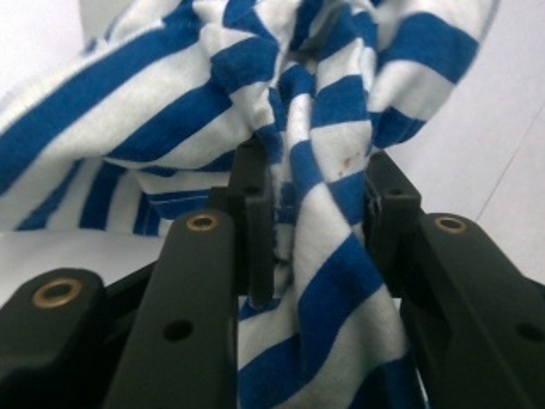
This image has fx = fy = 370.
Along the camera's viewing axis, the point at (38,253) is 13 centimetres out.
The point at (11,60) lies at roughly 15 centimetres from the camera.
The real-world distance between the point at (120,133) and the point at (11,60) is approximately 9 centimetres.
From the lens, the point at (382,34) is about 10 centimetres away.
Out of the point at (120,133) and the point at (33,36), closest to the camera is the point at (120,133).
